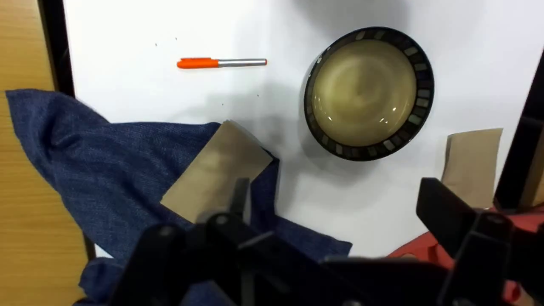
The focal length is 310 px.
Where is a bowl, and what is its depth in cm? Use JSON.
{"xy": [369, 93], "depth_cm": 51.3}
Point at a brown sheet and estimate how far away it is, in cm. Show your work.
Pixel: (218, 169)
Endpoints: (185, 218), (252, 135)
Apparent span = √((252 − 185)² + (218 − 135)²) = 107 px
Physical span ≈ 17.4 cm
Distance from the camera = focal length × physical span ÷ apparent span = 310 × 17.4 ÷ 107 = 50.4 cm
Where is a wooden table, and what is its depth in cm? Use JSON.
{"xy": [29, 191], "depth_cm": 52.8}
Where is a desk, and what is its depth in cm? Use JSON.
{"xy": [114, 30], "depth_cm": 46.2}
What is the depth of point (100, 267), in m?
0.570
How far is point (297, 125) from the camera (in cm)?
53.3
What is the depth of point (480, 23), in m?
0.500
